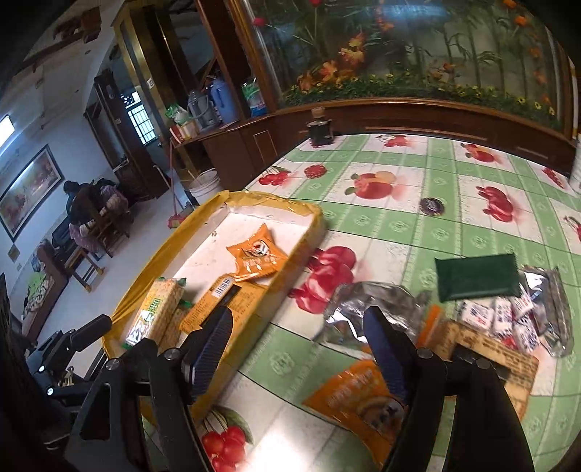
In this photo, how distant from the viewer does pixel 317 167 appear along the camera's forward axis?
0.39 m

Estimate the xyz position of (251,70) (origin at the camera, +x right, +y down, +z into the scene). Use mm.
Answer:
(-314, -1238, 1150)

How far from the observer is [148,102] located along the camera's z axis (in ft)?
4.57

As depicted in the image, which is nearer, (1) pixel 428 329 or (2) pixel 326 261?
(1) pixel 428 329

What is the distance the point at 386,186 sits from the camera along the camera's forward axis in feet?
1.02

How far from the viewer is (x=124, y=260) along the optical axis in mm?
2014

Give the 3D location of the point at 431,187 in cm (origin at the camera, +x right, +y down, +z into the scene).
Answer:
(20.2, -9.4, 28.0)

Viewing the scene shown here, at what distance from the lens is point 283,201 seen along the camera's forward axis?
28.3 centimetres

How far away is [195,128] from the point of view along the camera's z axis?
1466 millimetres

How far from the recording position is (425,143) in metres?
0.38

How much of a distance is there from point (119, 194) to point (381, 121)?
326.8 cm

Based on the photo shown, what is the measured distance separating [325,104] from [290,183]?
0.92 m

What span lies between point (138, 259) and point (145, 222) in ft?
2.90

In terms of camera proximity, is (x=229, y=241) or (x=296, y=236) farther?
(x=229, y=241)

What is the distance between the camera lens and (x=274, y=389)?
0.16 m

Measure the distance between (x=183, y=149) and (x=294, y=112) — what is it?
112.9 centimetres

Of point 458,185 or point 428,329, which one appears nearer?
point 428,329

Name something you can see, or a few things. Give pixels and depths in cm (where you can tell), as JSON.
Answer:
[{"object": "small dark round lid", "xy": [431, 206], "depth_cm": 25.1}, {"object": "dark jar", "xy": [319, 129], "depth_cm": 46.7}, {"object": "flat orange packet", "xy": [225, 305]}, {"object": "silver foil bag", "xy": [363, 305]}, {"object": "green fruit-print tablecloth", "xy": [399, 225], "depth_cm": 24.8}, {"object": "yellow-rimmed tray", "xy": [312, 218]}]
